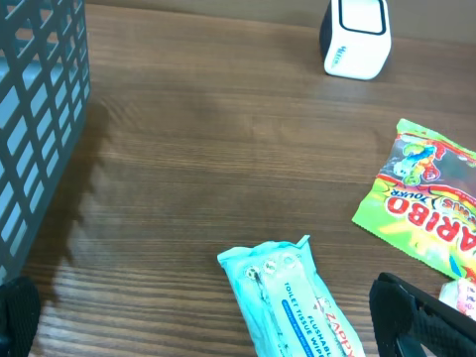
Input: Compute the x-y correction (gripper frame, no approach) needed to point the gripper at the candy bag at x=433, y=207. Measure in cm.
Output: The sideways and vertical offset from the gripper's axis to the candy bag at x=433, y=207 is 23.3 cm to the right and 9.9 cm down.
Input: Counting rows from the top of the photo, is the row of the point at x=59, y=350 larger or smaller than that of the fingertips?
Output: The row number is larger for the point at x=59, y=350.
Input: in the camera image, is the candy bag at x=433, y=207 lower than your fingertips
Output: No.
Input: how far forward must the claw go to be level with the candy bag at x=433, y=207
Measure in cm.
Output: 21.1 cm forward.
